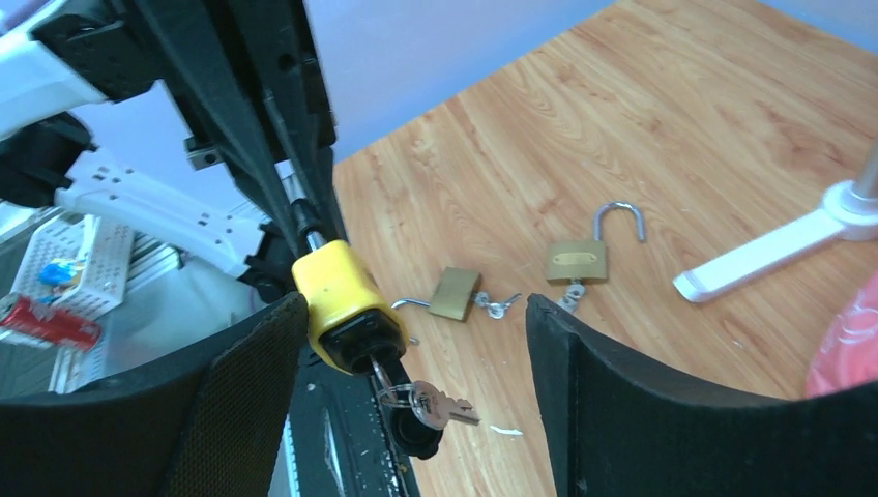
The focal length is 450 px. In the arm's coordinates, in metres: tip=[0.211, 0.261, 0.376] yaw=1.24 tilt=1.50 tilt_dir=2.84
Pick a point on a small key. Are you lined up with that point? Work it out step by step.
Small key: pixel (437, 409)
Going straight down, the gripper lands at: (556, 476)
Offset right in the picture ≈ -0.004 m
Offset up in the picture ≈ -0.025 m (as if seen from straight overhead; perspective puts the point's pixel above the landing spot)
Picture right, in the arm's axes = (cos(yaw), sin(yaw)) = (cos(1.24), sin(1.24)) = (0.325, 0.946)
Picture up, in the arm's axes = (-sin(yaw), cos(yaw)) = (-0.946, 0.325)
Move = offset right · picture right + offset up · picture up = -0.004 · (0.325, 0.946) + (-0.025) · (-0.946, 0.325) = (0.022, -0.012) m
New position = tip + move = (0.211, 0.261) + (0.022, -0.012) = (0.233, 0.249) m
Distance to move = √(0.022² + (-0.012)²) = 0.025 m
Lined up (within 0.02 m)? 0.025 ≥ 0.02, so no
